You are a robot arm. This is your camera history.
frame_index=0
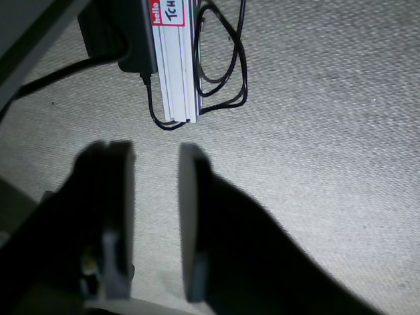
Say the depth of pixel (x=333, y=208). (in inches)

Around 32.4 inches.

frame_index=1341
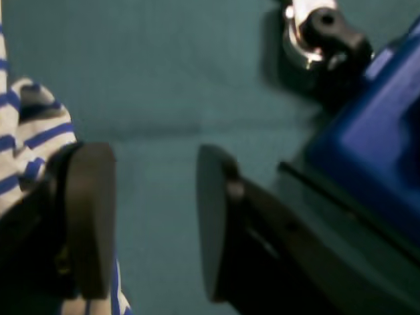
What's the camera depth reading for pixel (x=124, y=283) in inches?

Around 7.4 inches.

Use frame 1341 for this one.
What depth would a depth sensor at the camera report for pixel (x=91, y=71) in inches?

Around 7.8 inches.

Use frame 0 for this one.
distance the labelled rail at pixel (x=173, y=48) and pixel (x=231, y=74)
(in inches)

Around 4.6 inches.

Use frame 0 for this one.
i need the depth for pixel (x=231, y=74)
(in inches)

Around 25.4 inches.

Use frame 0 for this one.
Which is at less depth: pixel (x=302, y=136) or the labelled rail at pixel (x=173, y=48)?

The labelled rail at pixel (x=173, y=48).

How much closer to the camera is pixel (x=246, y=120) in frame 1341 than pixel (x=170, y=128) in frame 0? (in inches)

21.5 inches.

